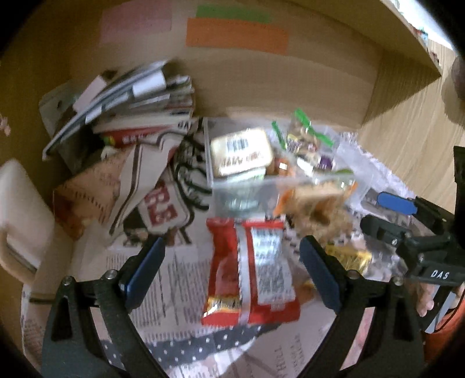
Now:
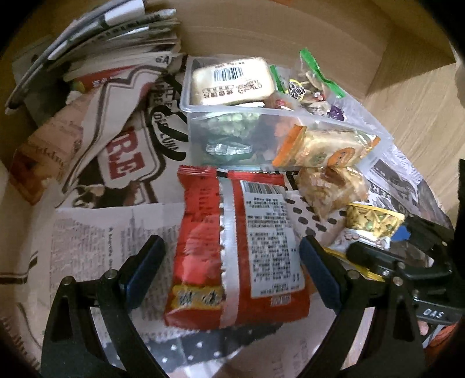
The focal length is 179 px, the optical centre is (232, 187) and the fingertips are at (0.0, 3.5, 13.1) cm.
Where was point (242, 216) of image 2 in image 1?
[252, 252]
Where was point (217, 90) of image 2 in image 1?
[231, 160]
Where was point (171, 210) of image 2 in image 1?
[203, 250]
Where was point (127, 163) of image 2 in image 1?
[163, 213]
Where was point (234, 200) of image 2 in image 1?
[247, 242]
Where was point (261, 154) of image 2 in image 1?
[266, 203]
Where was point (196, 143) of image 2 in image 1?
[218, 201]
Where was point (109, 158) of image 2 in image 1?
[147, 208]
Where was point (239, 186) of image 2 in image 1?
[250, 233]
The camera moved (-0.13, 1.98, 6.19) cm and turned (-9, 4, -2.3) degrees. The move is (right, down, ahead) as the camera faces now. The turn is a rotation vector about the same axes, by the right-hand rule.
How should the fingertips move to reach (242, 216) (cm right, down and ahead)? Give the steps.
Match in image 1: (252, 252)
Lens distortion: small
With the camera's turn undone = (252, 252) rotated by (9, -4, 2.3) degrees = (237, 222)
Shift in y = 222 - 216 = 6 px, too small to triangulate
Depth by eye ≈ 11.1 cm
Right of the camera = (x - centre x) × depth / focal length = (242 - 232) × 11.1 / 179 = 0.6 cm
Down from the camera = (y - centre y) × depth / focal length = (216 - 187) × 11.1 / 179 = 1.8 cm
Offset = (right, down, depth) - fingertips = (0.6, 1.8, 11.1) - (0.0, 3.5, 13.1) = (0.6, -1.7, -2.0) cm
Between the fingers? no
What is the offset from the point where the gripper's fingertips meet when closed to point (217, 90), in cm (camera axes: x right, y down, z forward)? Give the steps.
Match in image 1: (231, 160)
Lens distortion: too large to triangulate
Depth by eye ≈ 13.9 cm
Right of the camera ≈ -1.3 cm
Down from the camera ≈ -8.5 cm
Offset = (right, down, depth) - fingertips = (-1.3, -8.5, 13.9) - (0.0, 3.5, 13.1) = (-1.3, -12.0, 0.8) cm
Between the fingers? no
